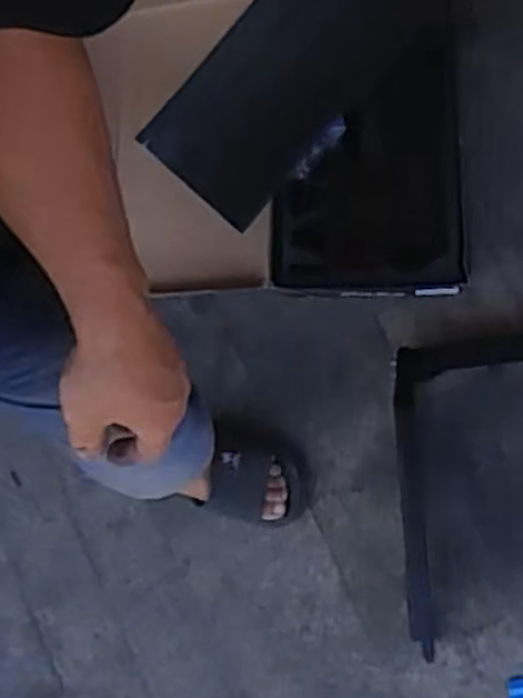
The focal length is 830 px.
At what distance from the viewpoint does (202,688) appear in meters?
1.198

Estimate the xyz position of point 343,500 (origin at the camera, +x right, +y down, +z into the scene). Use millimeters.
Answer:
(117, 202, 1182)

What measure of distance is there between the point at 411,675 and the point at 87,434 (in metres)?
0.788

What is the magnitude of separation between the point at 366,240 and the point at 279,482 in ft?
1.159

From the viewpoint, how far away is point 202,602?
1211 millimetres

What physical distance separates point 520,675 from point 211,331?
2.044 ft

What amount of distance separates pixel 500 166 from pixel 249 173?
360mm

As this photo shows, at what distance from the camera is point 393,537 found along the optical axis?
46.05 inches

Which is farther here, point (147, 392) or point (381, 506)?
point (381, 506)

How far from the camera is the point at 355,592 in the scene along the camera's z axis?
1.181 m

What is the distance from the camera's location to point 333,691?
1179 millimetres

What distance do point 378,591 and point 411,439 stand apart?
205 millimetres

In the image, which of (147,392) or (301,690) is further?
(301,690)

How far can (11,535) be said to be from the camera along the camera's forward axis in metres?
1.254

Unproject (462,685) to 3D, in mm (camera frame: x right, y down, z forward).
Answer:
(273, 440, 1160)

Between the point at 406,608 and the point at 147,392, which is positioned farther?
the point at 406,608

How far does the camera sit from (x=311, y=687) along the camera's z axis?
118.2cm

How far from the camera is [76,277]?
48.4 cm

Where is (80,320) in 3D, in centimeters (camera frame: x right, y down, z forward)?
(-9.9, -1.9, 49.6)

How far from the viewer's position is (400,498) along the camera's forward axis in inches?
45.77

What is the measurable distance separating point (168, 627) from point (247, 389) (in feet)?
1.058
